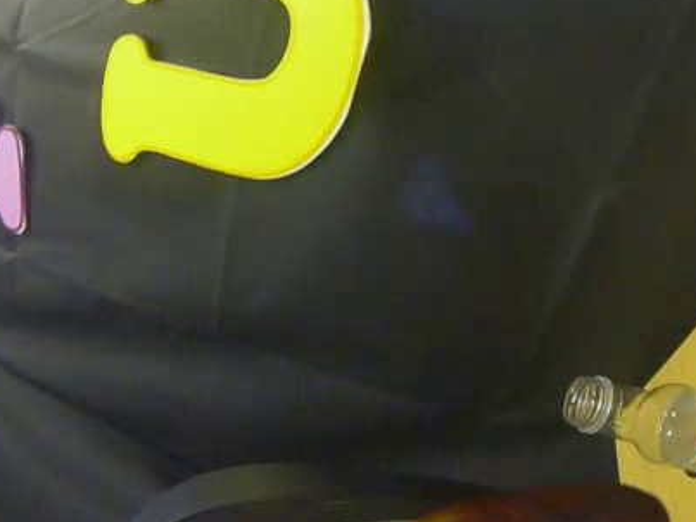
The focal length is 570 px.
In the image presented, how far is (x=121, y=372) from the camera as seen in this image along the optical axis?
730 millimetres

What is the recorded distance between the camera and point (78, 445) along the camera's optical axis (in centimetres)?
75.2

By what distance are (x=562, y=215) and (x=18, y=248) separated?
2.417ft

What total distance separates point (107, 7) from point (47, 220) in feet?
1.074

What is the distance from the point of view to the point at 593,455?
55.0 cm

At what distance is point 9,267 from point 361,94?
61.6 cm

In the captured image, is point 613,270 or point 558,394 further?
point 558,394

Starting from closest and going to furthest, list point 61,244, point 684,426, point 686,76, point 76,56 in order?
point 684,426 < point 686,76 < point 76,56 < point 61,244

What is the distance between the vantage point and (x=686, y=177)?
0.443 m

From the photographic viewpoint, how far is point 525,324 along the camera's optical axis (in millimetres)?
558

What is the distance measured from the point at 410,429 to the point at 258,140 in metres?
0.411

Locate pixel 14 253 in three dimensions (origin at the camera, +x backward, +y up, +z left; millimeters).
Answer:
(-728, 29, 511)

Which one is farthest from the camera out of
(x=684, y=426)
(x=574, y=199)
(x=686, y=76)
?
(x=574, y=199)

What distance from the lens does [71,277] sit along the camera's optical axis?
71.2 cm

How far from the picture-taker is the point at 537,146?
1.553 ft

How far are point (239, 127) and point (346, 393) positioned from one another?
368mm

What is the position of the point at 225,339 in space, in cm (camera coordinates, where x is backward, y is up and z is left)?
(-68.3, -10.9, 15.9)

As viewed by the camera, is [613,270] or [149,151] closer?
[613,270]

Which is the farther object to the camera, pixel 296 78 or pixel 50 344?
pixel 50 344

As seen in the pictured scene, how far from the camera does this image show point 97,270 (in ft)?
2.271

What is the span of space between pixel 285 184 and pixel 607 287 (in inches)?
13.86

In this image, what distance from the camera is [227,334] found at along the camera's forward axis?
2.222 ft

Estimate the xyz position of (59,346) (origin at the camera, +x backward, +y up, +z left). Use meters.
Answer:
(-0.760, -0.132, 0.453)
